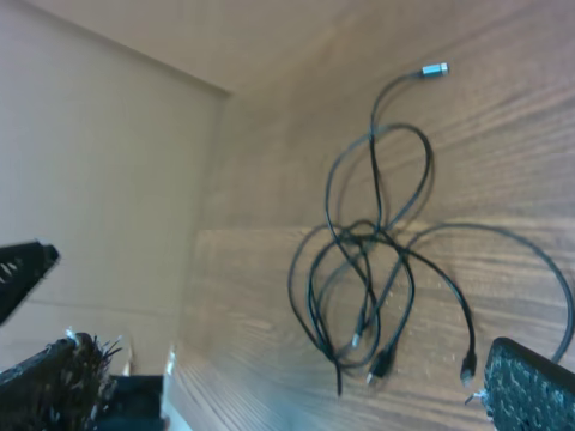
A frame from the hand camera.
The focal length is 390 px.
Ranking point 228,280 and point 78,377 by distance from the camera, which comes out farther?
point 228,280
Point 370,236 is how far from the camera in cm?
48.1 centimeters
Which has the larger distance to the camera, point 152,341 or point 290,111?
point 152,341
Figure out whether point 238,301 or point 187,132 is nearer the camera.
point 238,301
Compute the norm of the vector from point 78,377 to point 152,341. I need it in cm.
97.7 centimeters
